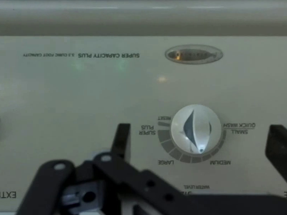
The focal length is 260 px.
Query: Where along the depth axis is the control panel located at column 79, row 90, counting from the camera? Round it.
Result: Roughly 22 cm from the viewpoint.
Query: Estimate the distance that separates pixel column 195, row 39 and the control panel located at column 79, row 90. Round it.
Result: 11 cm or so.
Query: What is the distance between the camera and pixel column 195, row 39? Round it.
Result: It's about 22 cm away.
Query: From where this photo was taken, how far away is pixel column 186, row 116? Round it.
Result: The camera is 20 cm from pixel column 186, row 116.
Query: Tell me if pixel column 217, row 134 is beyond 40 cm from the camera. (Y/N)
Result: N
Query: Between pixel column 186, row 134 and pixel column 196, row 158, how far is it? Round it.
Result: It's about 2 cm.
Query: Estimate depth: pixel column 186, row 134. Round it.
Result: Looks like 20 cm.
Query: Distance, pixel column 283, row 63 to pixel column 217, row 134? Round it.
Result: Approximately 8 cm.
